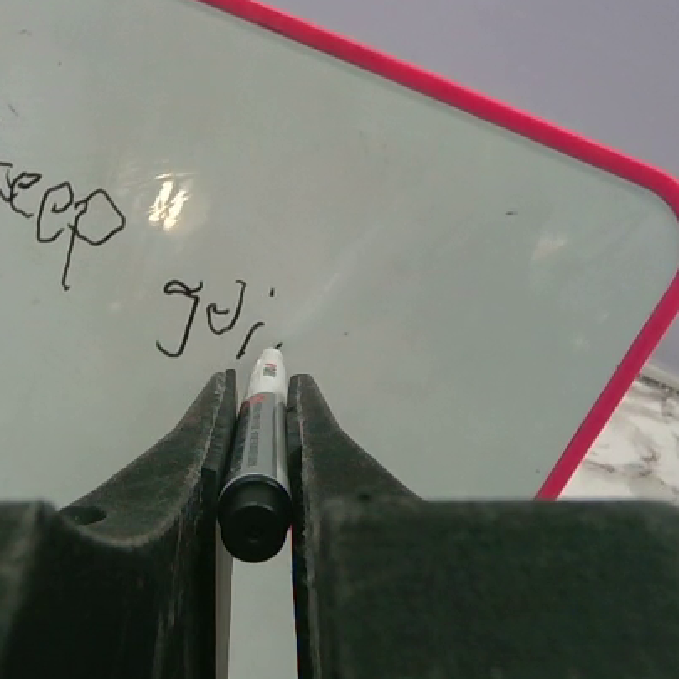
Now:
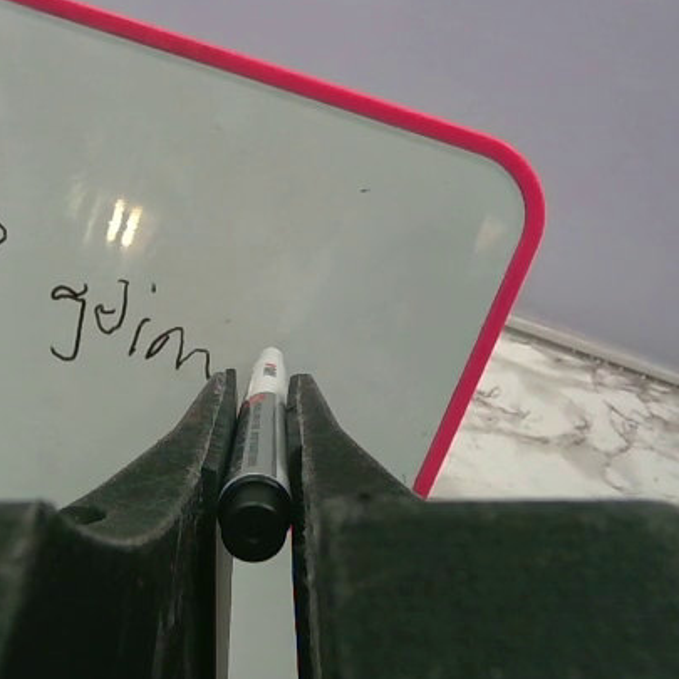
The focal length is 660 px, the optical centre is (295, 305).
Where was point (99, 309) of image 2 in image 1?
[212, 308]
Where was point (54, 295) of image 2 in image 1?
[166, 290]
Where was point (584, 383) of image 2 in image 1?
[653, 412]
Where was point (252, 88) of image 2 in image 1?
[403, 95]
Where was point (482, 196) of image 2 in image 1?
[638, 231]
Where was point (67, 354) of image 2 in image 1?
[173, 351]
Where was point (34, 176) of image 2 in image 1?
[161, 167]
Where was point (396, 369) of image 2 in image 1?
[518, 402]
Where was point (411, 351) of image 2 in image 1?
[537, 384]
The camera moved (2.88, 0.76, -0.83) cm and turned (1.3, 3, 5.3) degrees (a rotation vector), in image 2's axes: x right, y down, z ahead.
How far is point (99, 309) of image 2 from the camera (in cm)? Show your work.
Match in image 1: (212, 308)
Lens distortion: small
Corrected for the turn = (212, 308) rotated by (-1.3, -3, -5.3) degrees = (178, 332)
Disparity in x = 178 - 99 = 79 px
Pixels from centre = 178 - 295 = -117 px
Depth = (focal length × move right - pixels from centre × move ahead) / disparity = (660 × 2.88 - (-117) × (-0.83)) / 79 = (1900.8 - 97.11) / 79 = 1803.69 / 79 = 22.8 cm
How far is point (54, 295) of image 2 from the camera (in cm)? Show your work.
Match in image 1: (166, 290)
Lens distortion: small
Corrected for the turn = (166, 290) rotated by (-1.3, -3, -5.3) degrees = (130, 319)
Disparity in x = 130 - 54 = 76 px
Pixels from centre = 130 - 295 = -165 px
Depth = (focal length × move right - pixels from centre × move ahead) / disparity = (660 × 2.88 - (-165) × (-0.83)) / 76 = (1900.8 - 136.95) / 76 = 1763.85 / 76 = 23.2 cm
